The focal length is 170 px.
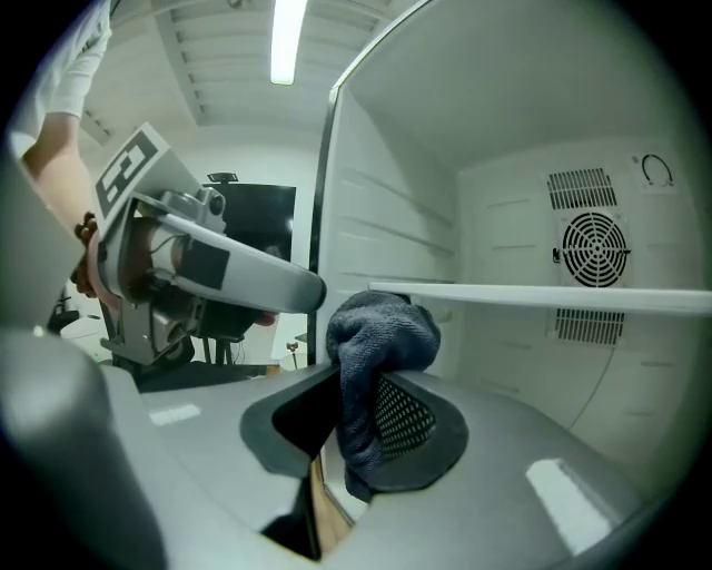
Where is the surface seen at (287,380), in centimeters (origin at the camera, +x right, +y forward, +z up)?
(-3.6, 7.4, -5.0)

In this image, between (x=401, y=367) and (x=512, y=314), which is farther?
(x=512, y=314)

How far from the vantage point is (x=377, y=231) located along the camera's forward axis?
0.429ft

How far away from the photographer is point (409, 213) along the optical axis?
154 millimetres

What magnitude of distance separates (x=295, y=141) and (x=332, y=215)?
7.268 ft

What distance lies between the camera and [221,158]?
1236mm

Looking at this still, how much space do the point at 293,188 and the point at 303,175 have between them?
555 millimetres

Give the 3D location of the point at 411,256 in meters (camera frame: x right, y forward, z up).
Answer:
(0.049, 0.155, 0.024)

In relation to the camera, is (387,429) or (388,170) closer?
(387,429)

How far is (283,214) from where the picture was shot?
1167mm

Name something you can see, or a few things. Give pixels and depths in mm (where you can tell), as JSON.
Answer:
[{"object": "white shelf", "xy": [534, 295]}, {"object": "round fan grille", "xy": [595, 248]}, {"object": "dark blue-grey cloth", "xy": [373, 335], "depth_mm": 90}]

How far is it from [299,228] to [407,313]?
1676mm

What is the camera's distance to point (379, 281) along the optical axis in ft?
0.436

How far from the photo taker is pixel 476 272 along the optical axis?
20.4cm

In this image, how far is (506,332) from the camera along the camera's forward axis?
16.9 centimetres

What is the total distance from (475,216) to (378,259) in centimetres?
18.4

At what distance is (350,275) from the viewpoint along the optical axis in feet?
0.386

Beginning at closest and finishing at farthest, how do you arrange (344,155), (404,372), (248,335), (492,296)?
(492,296) < (404,372) < (344,155) < (248,335)
